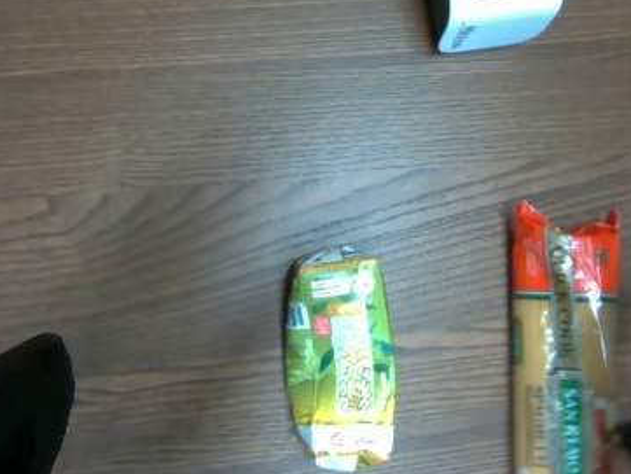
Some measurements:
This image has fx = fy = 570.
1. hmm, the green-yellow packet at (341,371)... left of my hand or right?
That's left.
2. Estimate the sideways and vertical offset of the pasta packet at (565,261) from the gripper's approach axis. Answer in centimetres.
The gripper should go 15.2 cm to the right and 17.9 cm down.
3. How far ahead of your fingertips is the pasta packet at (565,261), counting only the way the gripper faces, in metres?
0.281 m along the approach axis.
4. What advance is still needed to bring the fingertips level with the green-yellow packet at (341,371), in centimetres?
20.3 cm along the approach axis.
